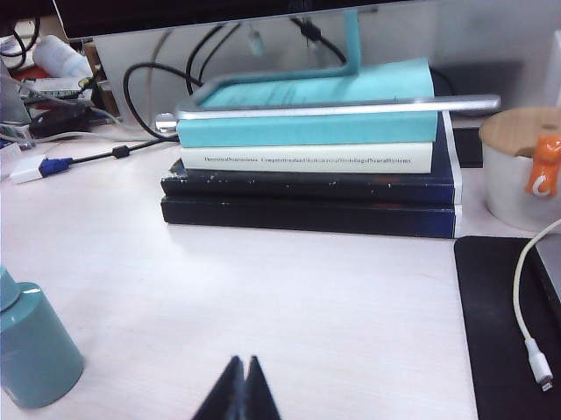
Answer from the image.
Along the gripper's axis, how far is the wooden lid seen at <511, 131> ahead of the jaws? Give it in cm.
26.5 cm.
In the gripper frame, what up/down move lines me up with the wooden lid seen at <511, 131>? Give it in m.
Down by 0.040 m.
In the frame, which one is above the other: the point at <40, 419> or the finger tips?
The finger tips.
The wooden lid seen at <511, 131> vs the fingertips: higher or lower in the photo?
Higher.
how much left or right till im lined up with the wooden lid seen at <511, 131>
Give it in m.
Right by 0.194 m.
